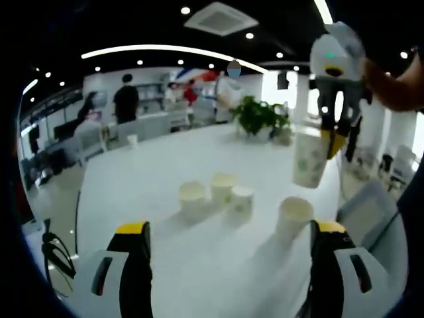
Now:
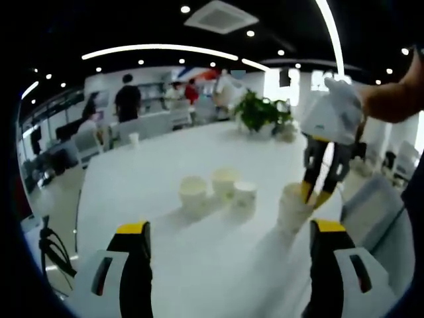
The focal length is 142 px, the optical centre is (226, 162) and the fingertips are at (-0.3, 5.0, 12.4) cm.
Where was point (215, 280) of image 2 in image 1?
[215, 281]
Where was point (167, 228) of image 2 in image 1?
[166, 230]
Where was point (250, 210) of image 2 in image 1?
[248, 214]
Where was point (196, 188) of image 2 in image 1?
[195, 193]
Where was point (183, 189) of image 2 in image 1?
[182, 194]
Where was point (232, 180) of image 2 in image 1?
[230, 185]
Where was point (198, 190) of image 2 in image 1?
[197, 195]
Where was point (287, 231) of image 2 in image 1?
[285, 237]
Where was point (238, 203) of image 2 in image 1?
[235, 207]
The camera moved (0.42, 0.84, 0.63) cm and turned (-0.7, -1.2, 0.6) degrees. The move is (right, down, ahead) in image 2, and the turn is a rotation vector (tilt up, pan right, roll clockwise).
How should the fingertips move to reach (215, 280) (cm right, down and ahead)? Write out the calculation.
In image 1: (215, 281)
Lens distortion: too large to triangulate
Estimated depth: about 17.9 cm
Right of the camera: about -1.8 cm
Down from the camera: about 20.2 cm
From the fingertips = (right, down, depth) - fingertips = (-1.8, 20.2, 17.9) - (-0.3, 5.0, 12.4) = (-1.5, 15.2, 5.5) cm
Would the fingertips close on that exact spot? no
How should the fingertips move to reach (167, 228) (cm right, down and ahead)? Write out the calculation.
In image 1: (166, 230)
Lens distortion: too large to triangulate
Estimated depth: about 28.1 cm
Right of the camera: about -13.6 cm
Down from the camera: about 15.1 cm
From the fingertips = (right, down, depth) - fingertips = (-13.6, 15.1, 28.1) - (-0.3, 5.0, 12.4) = (-13.3, 10.1, 15.7) cm
Would the fingertips close on that exact spot? no
